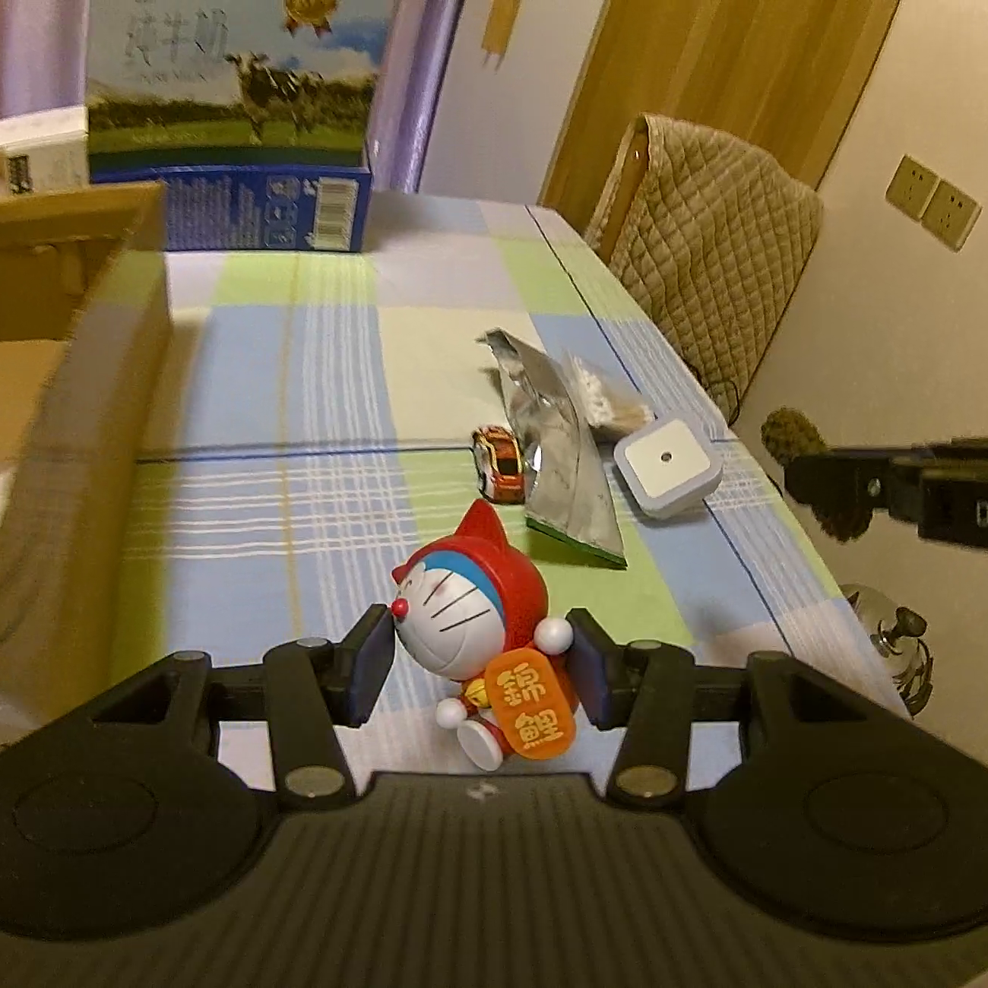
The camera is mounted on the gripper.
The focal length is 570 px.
The width across the toy car works out to 3.0 centimetres.
Judging by eye, the toy car is 37.0 centimetres from the camera.
From where the picture was taken, the cardboard box @ (x=30, y=324) is about 33.0 centimetres away.
The actual distance between the toy car @ (x=495, y=448) and the cardboard box @ (x=30, y=324) is close to 38.5 centimetres.
